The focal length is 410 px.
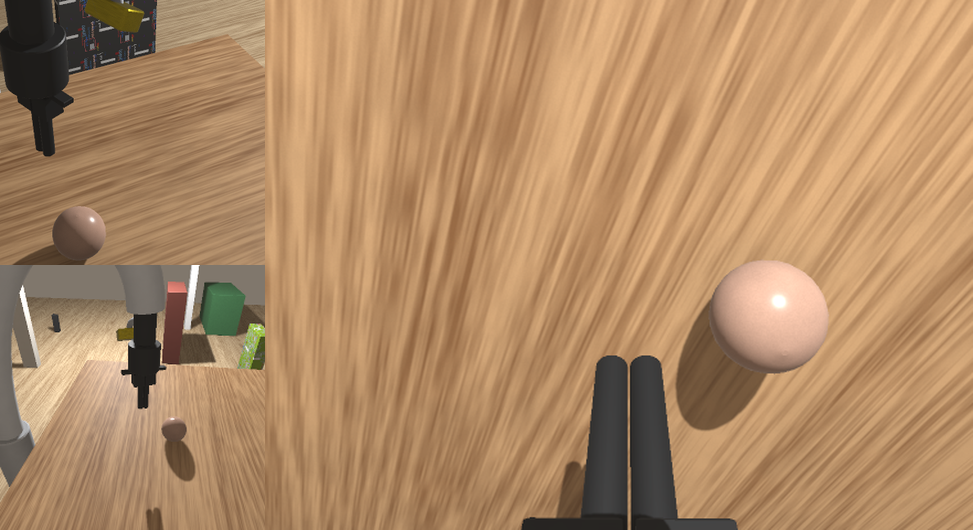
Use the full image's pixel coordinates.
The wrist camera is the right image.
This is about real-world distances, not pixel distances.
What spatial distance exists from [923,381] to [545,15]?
0.305 meters

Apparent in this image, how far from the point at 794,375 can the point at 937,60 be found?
0.184 meters

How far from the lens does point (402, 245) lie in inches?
8.81

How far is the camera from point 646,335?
25.0cm

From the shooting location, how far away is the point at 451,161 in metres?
0.202

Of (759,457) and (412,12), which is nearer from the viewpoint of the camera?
(412,12)

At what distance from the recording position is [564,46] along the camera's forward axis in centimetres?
17.7

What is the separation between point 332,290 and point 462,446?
14.2 centimetres

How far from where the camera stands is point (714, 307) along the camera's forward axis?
20.2cm

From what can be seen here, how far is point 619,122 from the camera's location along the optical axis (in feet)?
0.627

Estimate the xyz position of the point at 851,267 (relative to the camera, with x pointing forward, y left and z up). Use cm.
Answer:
(22.5, -12.9, -0.1)

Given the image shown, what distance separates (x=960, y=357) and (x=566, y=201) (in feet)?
0.855

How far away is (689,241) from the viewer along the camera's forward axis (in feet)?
0.720

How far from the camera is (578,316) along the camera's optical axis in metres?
0.244

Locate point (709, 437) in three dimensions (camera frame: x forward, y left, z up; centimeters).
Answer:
(29.2, -6.4, -12.3)

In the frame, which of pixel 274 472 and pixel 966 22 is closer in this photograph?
pixel 966 22

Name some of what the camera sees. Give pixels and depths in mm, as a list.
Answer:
- ball (769, 316): 180 mm
